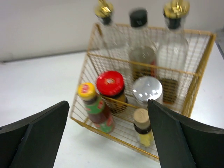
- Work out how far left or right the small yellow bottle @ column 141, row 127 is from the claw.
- 5.8 centimetres right
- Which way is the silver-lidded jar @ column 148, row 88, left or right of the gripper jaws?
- Right
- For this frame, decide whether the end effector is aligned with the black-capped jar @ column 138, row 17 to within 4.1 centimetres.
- No
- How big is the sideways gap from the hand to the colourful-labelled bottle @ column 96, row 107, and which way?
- 2.7 centimetres left
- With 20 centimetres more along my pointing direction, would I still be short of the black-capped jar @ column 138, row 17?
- No
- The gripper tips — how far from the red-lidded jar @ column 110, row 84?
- 16.6 centimetres
